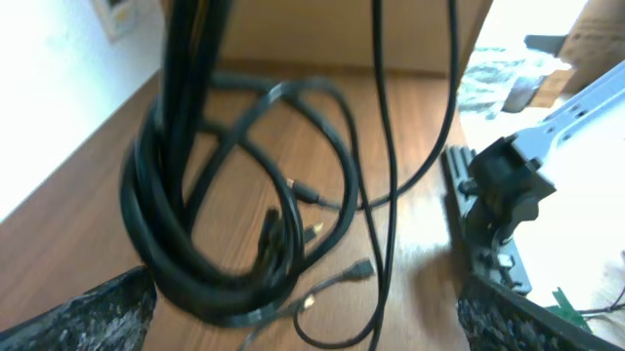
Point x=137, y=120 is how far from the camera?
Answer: about 72.3 cm
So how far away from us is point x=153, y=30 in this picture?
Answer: about 85.4 cm
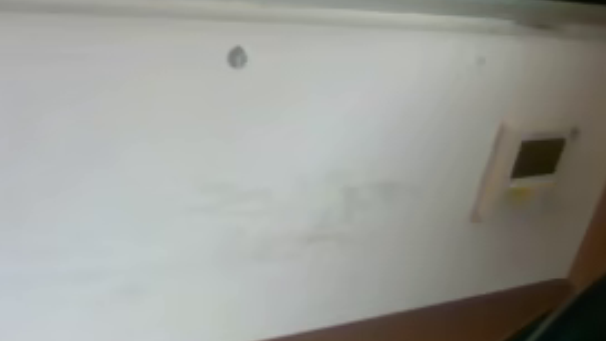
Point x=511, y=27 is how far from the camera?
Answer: about 76.7 cm
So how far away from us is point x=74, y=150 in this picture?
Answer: about 61.1 cm
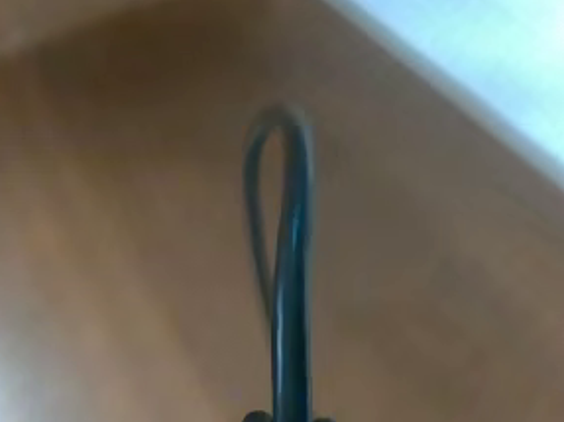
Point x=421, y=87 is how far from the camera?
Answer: about 77.6 cm
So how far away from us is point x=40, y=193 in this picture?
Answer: about 71.3 cm
